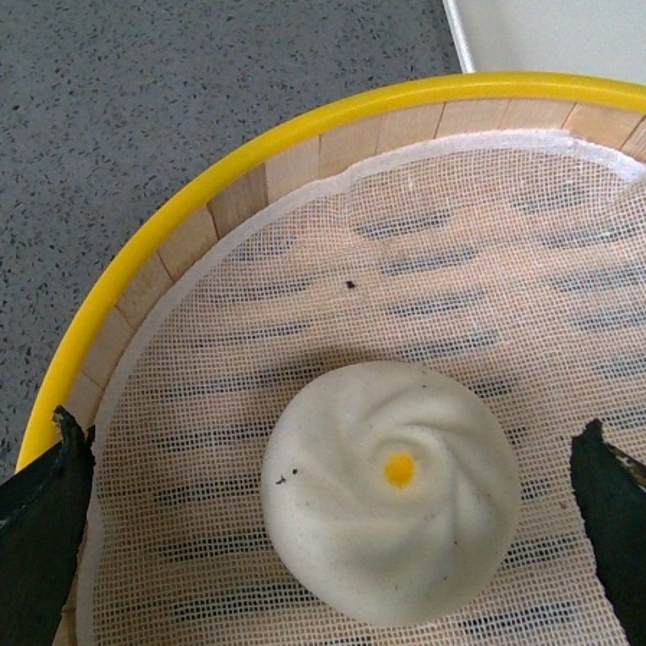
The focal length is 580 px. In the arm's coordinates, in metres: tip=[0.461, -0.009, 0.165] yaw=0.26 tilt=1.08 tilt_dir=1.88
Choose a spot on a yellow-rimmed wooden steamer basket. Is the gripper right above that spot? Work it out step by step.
Yellow-rimmed wooden steamer basket: pixel (521, 234)
Going straight down, the gripper lands at: (325, 483)
Error right in the picture: about 0.061 m
Error up in the picture: about 0.079 m
Picture right, in the arm's axes = (cos(yaw), sin(yaw)) = (cos(0.26), sin(0.26)) = (0.966, 0.257)
Picture up, in the arm's axes = (-sin(yaw), cos(yaw)) = (-0.257, 0.966)
Move = error right * picture right + error up * picture up = 0.061 * (0.966, 0.257) + 0.079 * (-0.257, 0.966) = (0.039, 0.092) m
Goal = tip + move = (0.461, -0.009) + (0.039, 0.092) = (0.500, 0.083) m
Distance to move = sqrt(0.039^2 + 0.092^2) = 0.100 m
Lined up (within 0.02 m)? 0.100 >= 0.02, so no
